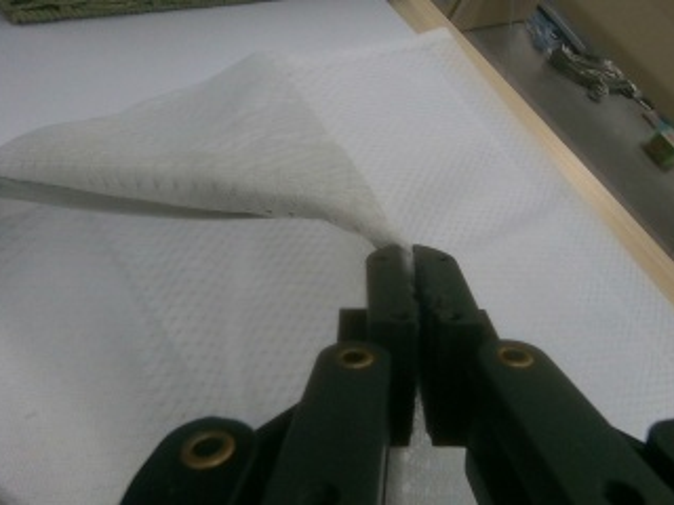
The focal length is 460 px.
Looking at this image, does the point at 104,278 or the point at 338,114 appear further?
the point at 338,114

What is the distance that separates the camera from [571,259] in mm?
343

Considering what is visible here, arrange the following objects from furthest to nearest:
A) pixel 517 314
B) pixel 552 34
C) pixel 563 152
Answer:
1. pixel 552 34
2. pixel 563 152
3. pixel 517 314

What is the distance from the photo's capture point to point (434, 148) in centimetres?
35.0

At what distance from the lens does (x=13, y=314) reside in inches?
8.15

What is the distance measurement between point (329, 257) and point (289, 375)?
74 mm

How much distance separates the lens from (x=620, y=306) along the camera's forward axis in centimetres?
33.5

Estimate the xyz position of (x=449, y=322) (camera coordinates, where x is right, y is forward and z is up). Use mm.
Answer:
(19, 76, -12)

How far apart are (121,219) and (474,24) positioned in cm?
193.7

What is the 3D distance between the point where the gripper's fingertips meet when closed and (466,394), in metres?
0.040

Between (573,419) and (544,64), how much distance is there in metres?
2.343

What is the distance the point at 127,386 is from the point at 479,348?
0.182 m

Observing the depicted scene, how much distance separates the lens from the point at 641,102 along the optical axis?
208.0 centimetres

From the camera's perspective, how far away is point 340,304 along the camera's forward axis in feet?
0.847

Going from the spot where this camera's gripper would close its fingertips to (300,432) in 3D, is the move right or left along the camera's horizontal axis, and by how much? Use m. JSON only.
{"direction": "left", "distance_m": 0.020}

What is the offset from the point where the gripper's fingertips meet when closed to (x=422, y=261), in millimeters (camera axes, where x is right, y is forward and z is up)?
(4, -10, 4)

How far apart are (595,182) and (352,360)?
0.443 meters

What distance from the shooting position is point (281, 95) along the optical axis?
31.6 centimetres

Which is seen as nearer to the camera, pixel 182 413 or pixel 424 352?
pixel 424 352

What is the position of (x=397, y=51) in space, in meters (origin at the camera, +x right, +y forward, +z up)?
(0.052, 0.395, 0.175)

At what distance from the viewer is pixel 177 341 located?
0.222m

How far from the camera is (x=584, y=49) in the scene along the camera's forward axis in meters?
1.956

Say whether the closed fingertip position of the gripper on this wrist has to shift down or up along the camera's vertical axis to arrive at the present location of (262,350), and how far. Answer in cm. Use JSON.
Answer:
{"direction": "down", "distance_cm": 4.3}

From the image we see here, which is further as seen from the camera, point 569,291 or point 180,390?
point 569,291

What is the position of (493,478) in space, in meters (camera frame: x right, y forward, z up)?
(0.022, 0.064, -0.032)

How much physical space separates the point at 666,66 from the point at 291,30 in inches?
57.53

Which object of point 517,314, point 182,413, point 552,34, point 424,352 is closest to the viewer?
point 424,352
